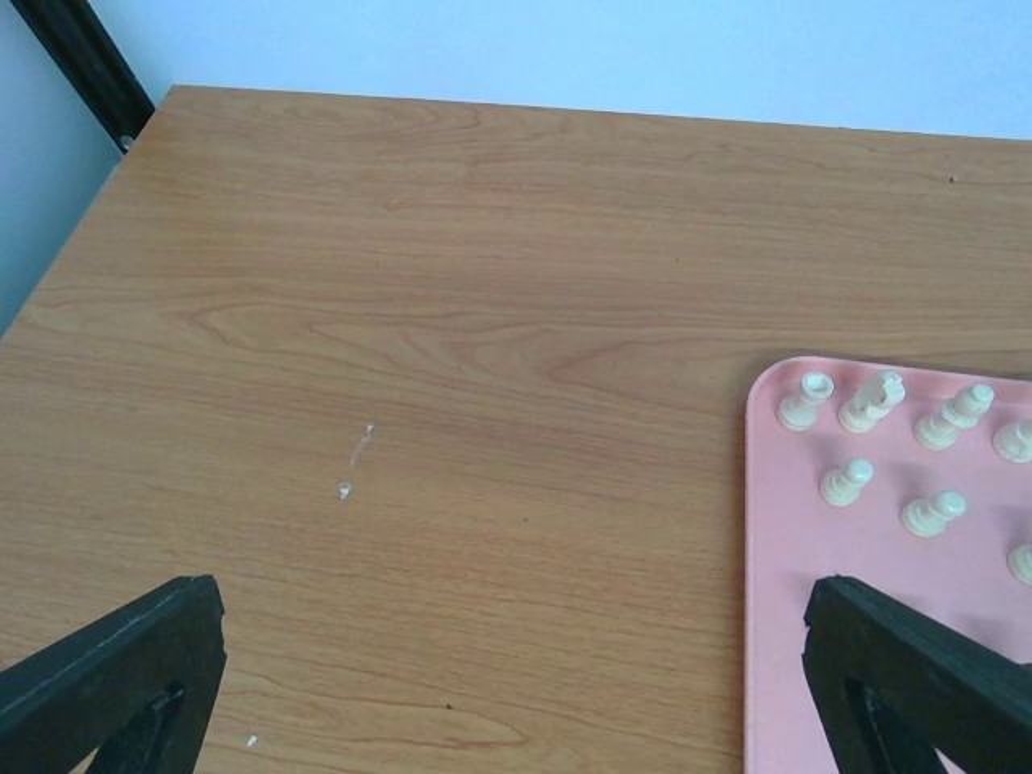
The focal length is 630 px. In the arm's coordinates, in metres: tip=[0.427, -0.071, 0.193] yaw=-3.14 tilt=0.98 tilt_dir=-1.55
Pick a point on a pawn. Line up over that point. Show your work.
Pawn: pixel (840, 487)
Spot straight below the gripper: (528, 710)
Offset right in the picture ≈ 0.136 m
Offset up in the picture ≈ 0.085 m
Picture right, in the arm's axes = (cos(yaw), sin(yaw)) = (cos(-3.14), sin(-3.14)) = (-1.000, -0.002)
Picture up, in the arm's axes = (-sin(yaw), cos(yaw)) = (0.002, -1.000)
Move = offset right × picture right + offset up × picture up = 0.136 × (-1.000, -0.002) + 0.085 × (0.002, -1.000) = (-0.136, -0.085) m
Target = tip + move = (0.427, -0.071) + (-0.136, -0.085) = (0.291, -0.156) m
Distance to move = √((-0.136)² + (-0.085)²) = 0.160 m
Lined up to begin with (within 0.02 m)? 0.160 ≥ 0.02, so no
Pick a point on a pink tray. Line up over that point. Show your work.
Pink tray: pixel (952, 576)
Spot straight below the gripper: (528, 710)
Offset right in the picture ≈ 0.178 m
Offset up in the picture ≈ 0.050 m
Picture right, in the arm's axes = (cos(yaw), sin(yaw)) = (cos(-3.14), sin(-3.14)) = (-1.000, -0.002)
Picture up, in the arm's axes = (-sin(yaw), cos(yaw)) = (0.002, -1.000)
Move = offset right × picture right + offset up × picture up = 0.178 × (-1.000, -0.002) + 0.050 × (0.002, -1.000) = (-0.178, -0.050) m
Target = tip + move = (0.427, -0.071) + (-0.178, -0.050) = (0.249, -0.121) m
Distance to move = √((-0.178)² + (-0.050)²) = 0.185 m
Lined up to begin with (within 0.02 m)? 0.185 ≥ 0.02, so no
